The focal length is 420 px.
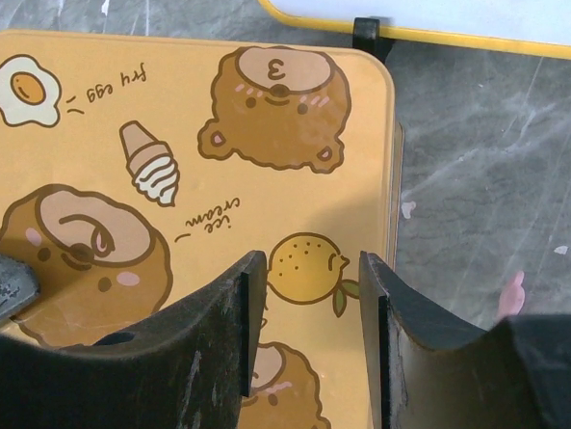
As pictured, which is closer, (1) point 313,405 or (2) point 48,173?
(1) point 313,405

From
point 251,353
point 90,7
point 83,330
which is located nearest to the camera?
point 251,353

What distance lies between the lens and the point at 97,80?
18.0 centimetres

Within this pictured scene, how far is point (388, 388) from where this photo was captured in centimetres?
8.0

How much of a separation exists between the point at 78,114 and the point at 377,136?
0.125 meters

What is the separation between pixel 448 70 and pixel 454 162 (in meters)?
0.052

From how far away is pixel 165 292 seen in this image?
0.584 feet

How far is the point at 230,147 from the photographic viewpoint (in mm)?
171

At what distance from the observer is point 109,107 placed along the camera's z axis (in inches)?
7.10

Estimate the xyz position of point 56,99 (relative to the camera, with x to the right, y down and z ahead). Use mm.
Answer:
(-96, -48, 185)

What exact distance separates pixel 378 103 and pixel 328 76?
0.073 ft

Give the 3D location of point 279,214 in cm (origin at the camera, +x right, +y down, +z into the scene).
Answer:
(-0.2, 0.0, 16.7)

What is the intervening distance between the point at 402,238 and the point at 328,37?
13.4cm

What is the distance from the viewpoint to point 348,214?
0.160 meters

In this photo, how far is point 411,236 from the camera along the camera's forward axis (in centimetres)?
22.0

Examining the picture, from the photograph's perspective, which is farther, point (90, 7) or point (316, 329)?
point (90, 7)

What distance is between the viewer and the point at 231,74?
0.170m

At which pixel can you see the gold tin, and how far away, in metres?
(193, 106), 0.174 metres
